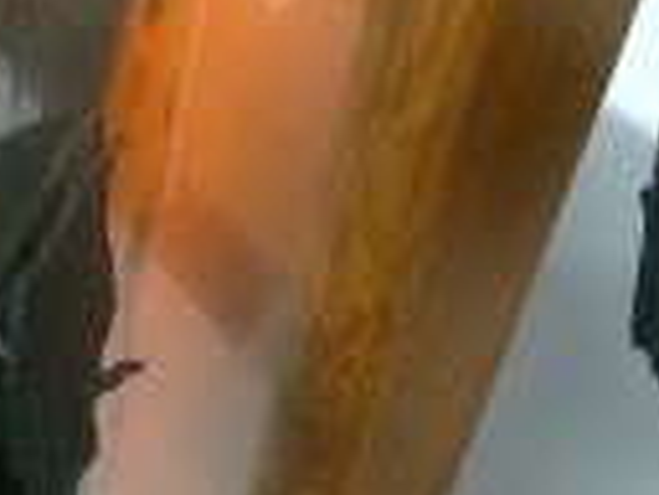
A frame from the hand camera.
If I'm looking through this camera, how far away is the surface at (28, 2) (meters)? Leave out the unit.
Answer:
0.146
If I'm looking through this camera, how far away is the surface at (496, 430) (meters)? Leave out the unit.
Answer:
0.205
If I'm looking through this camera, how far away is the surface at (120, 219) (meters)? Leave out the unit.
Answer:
0.128
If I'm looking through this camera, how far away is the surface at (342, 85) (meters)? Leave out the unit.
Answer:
0.085
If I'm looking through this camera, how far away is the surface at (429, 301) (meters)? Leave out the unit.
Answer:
0.081
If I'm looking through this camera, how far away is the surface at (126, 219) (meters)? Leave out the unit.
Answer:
0.127
